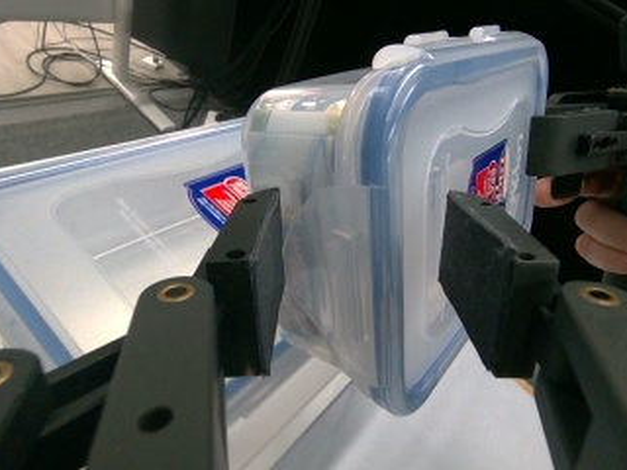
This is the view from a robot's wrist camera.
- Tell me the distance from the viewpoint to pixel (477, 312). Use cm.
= 9.0
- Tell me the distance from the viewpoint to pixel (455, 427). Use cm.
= 47.0
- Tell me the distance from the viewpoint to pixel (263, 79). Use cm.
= 168.2
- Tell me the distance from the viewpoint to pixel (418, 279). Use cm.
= 12.2
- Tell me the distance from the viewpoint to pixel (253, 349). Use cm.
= 8.4
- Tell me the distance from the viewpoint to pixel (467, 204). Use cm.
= 9.7
